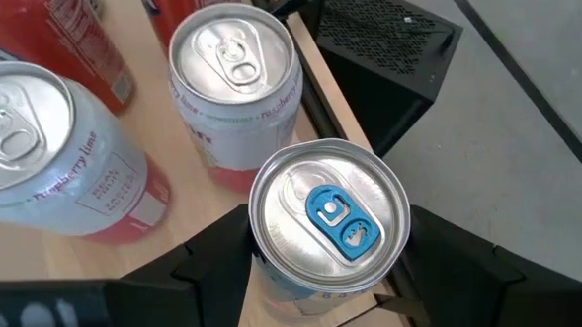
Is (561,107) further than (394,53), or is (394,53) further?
(561,107)

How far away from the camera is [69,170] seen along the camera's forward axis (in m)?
0.12

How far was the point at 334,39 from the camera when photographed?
715mm

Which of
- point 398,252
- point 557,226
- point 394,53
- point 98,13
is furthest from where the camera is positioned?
point 557,226

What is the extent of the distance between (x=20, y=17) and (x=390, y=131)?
0.79 metres

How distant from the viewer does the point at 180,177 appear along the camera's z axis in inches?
9.64

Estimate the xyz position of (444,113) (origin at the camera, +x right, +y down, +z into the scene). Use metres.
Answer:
(0.673, -0.222, 1.384)

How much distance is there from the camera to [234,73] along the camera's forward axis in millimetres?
141

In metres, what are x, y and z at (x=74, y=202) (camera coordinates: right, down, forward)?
(-0.090, 0.016, 0.134)

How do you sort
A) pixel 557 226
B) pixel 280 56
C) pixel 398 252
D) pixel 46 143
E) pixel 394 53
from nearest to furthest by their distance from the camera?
1. pixel 398 252
2. pixel 46 143
3. pixel 280 56
4. pixel 394 53
5. pixel 557 226

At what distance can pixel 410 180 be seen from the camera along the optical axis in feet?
4.10

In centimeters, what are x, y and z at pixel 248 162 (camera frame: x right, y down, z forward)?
(-2.3, -0.1, 17.9)

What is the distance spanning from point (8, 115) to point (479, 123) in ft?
5.15

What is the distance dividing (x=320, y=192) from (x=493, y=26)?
1978 millimetres

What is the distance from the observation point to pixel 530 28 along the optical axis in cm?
163.5

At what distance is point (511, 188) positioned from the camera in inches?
49.68

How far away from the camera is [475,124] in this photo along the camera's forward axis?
137.2cm

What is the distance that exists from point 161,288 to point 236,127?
0.10 m

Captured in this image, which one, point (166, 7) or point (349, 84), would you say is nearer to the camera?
point (166, 7)

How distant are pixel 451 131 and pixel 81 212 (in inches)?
56.81

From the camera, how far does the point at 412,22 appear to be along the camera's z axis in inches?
29.58

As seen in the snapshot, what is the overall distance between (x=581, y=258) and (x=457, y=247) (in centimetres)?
155.5

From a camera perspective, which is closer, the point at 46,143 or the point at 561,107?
the point at 46,143
